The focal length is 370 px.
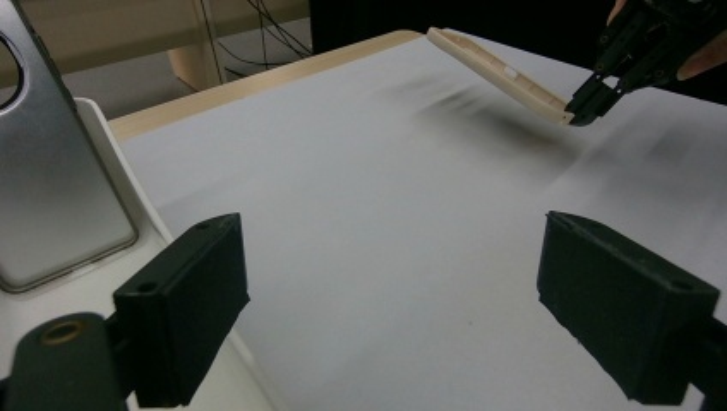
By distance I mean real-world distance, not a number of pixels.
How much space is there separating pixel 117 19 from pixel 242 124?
136.6 cm

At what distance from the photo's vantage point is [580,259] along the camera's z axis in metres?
0.084

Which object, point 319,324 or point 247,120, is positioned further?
point 247,120

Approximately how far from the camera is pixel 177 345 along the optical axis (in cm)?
6.6

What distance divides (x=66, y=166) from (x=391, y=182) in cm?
23.2

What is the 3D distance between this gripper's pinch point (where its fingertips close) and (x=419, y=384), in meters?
0.122

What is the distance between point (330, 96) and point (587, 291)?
405 millimetres

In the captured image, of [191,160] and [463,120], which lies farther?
[463,120]

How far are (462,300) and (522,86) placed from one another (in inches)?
8.45

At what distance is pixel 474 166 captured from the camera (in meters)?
0.344

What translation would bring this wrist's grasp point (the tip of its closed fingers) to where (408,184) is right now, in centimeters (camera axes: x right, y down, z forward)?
(3.0, -2.6, 21.0)

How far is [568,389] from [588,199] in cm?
17.7

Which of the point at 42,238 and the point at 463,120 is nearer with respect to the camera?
the point at 42,238

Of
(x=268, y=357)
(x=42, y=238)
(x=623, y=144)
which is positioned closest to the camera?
(x=268, y=357)

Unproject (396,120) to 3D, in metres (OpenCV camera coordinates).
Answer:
(0.037, -0.093, 0.407)

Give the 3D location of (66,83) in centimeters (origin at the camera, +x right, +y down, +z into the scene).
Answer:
(-164.0, -68.0, 203.7)

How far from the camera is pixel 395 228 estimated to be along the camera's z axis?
0.283 m

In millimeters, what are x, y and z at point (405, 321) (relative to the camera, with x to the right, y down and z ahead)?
(26, 70, 225)

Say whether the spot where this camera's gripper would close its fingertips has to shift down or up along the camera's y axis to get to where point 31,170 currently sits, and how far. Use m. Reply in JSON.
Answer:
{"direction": "up", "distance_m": 0.029}

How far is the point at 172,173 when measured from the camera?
32.9 centimetres

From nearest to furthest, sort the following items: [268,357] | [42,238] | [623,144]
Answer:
[268,357], [42,238], [623,144]

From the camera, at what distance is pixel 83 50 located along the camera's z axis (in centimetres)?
133.7

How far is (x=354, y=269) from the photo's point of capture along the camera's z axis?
25.3 cm

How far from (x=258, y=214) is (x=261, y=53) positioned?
2202 mm

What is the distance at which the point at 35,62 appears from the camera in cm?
21.1

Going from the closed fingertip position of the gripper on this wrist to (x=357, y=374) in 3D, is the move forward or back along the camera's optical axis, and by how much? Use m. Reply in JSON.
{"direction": "forward", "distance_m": 0.087}

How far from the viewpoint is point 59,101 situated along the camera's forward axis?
0.729ft
